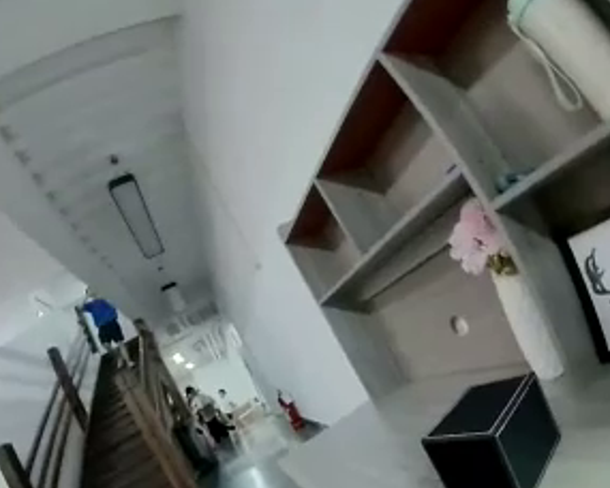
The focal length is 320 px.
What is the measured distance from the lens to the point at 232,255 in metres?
2.62

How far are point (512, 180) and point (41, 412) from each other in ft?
14.55

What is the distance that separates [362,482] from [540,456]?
28.2 cm

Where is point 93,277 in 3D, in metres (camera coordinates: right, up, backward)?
(-2.202, -0.226, -3.108)

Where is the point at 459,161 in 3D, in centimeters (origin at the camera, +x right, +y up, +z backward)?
(19.3, 11.4, -40.3)

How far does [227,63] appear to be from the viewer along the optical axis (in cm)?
136.4

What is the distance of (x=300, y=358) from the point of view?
2032 millimetres

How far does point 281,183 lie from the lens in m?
1.34

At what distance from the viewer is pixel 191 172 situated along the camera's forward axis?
9.363ft

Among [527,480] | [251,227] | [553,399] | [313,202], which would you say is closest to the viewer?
[527,480]

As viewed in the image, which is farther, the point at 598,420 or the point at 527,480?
the point at 598,420

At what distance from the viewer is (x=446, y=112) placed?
0.44 m

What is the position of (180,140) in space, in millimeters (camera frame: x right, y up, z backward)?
(-966, 848, -2588)

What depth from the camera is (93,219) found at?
2.73 meters

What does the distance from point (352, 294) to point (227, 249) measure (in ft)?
6.27

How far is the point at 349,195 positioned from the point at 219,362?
393.4 centimetres

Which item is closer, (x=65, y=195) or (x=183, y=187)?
(x=65, y=195)

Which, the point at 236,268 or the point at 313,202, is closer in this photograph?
the point at 313,202

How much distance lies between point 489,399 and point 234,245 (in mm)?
2269

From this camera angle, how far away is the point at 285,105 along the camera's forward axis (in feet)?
3.56

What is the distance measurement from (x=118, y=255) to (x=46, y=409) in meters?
1.97

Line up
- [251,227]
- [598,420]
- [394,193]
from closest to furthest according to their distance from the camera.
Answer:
1. [598,420]
2. [394,193]
3. [251,227]

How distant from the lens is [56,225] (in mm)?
2404
